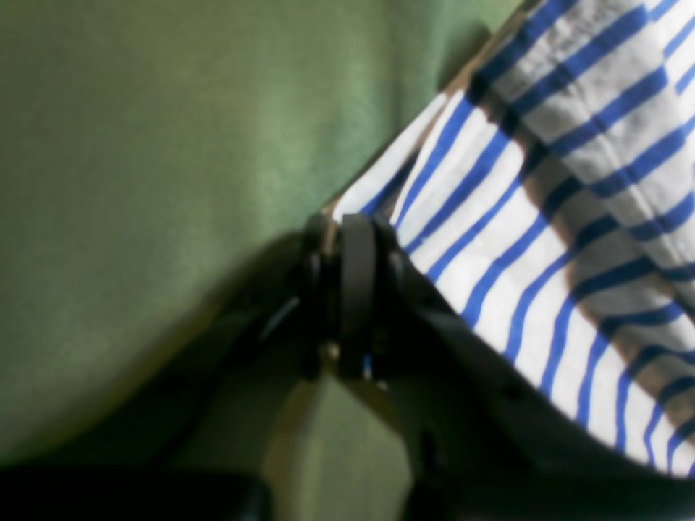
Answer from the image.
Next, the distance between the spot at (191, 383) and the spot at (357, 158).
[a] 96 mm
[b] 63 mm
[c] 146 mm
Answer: a
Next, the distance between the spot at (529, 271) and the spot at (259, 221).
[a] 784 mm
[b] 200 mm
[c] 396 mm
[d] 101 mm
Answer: d
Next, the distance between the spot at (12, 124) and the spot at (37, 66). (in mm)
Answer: 18 mm.
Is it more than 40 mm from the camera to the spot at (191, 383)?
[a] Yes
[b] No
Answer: a
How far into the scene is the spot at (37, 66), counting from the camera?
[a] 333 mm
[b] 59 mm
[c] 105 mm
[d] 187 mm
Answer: c
